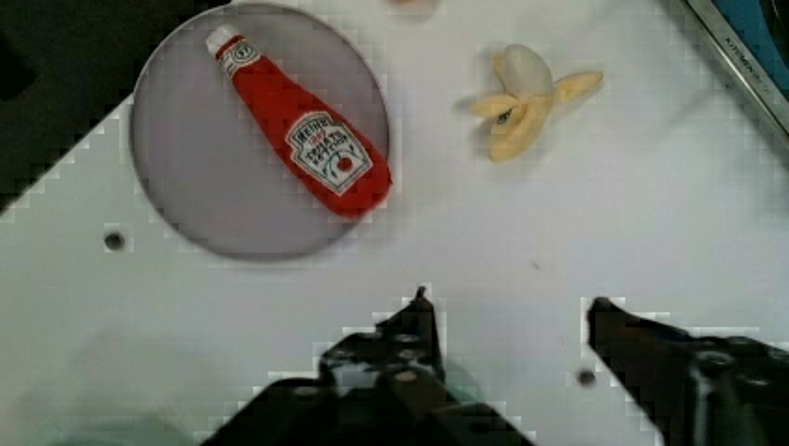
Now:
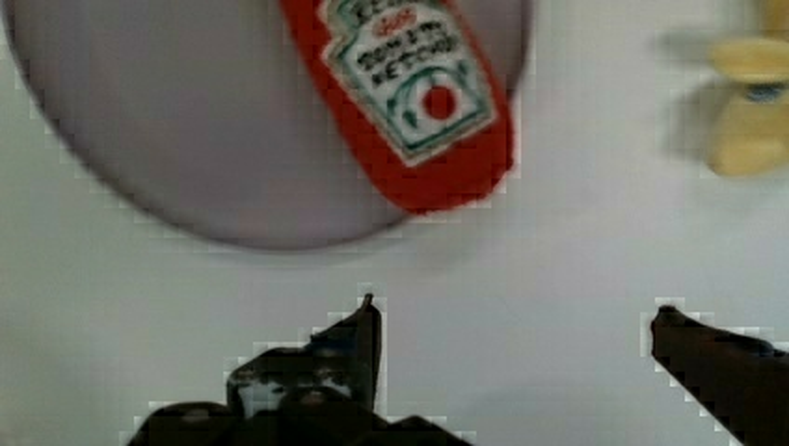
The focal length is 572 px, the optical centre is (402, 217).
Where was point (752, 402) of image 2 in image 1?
on the gripper
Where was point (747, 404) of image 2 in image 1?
on the gripper
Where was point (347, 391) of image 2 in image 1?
on the gripper
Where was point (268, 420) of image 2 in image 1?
on the gripper
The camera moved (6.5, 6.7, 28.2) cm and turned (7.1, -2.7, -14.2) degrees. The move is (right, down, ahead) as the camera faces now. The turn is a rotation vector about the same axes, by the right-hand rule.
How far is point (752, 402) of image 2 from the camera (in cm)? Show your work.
Same point in image 1: it moves with the camera, so can't triangulate
Depth ≈ 12.8 cm
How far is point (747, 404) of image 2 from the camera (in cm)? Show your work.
Same point in image 1: it moves with the camera, so can't triangulate
Depth ≈ 13.3 cm
